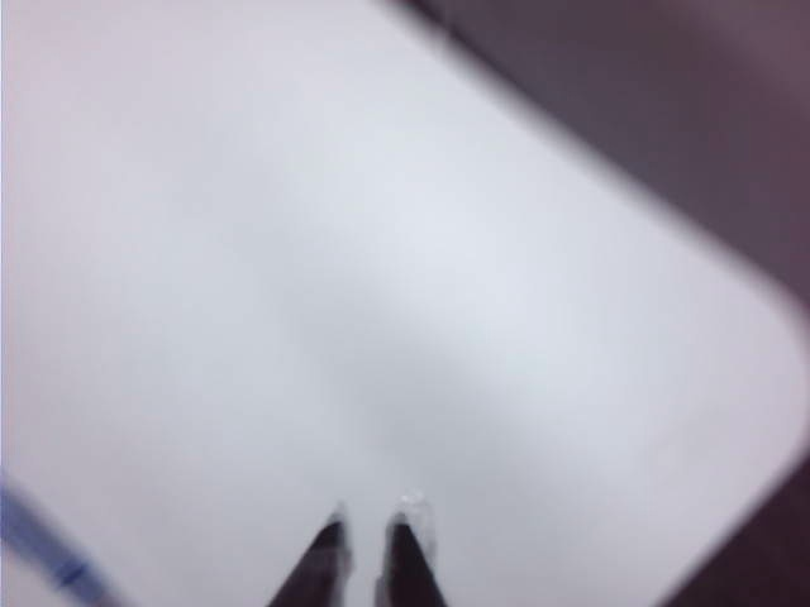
<question>In this wrist-cam shot, is the pen at pixel (37, 543) on the left or the right side of the fingers?
A: left B: right</question>
<answer>A</answer>
<question>As the gripper's camera sees it, which way, up or down, to aim at the pen at pixel (37, 543)?
A: up B: down</question>
<answer>B</answer>
<question>Moving forward 4 centimeters along where it's aimed, does the hand stay short of the pen at pixel (37, 543)?
A: No B: Yes</question>
<answer>B</answer>
